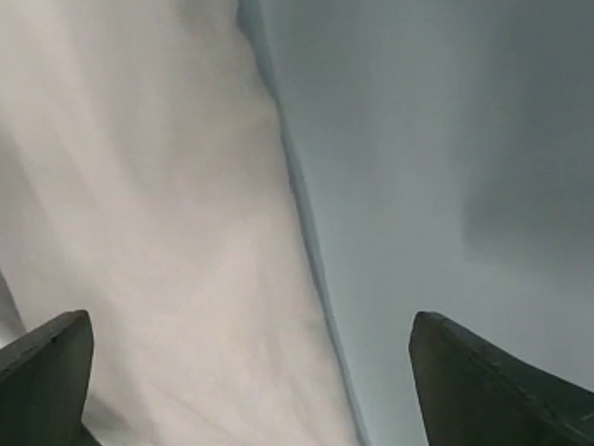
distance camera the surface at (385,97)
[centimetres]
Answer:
Approx. 15.2cm.
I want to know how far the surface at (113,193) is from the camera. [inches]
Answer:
Approx. 8.0in.
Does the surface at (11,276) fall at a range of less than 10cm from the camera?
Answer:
No.
